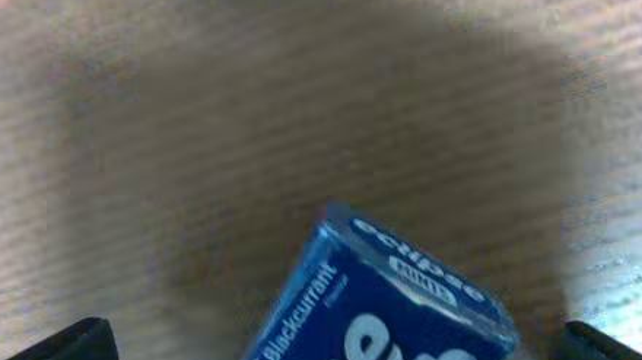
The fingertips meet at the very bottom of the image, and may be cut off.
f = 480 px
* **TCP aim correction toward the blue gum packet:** right by 0.010m, up by 0.015m
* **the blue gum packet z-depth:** 0.076m
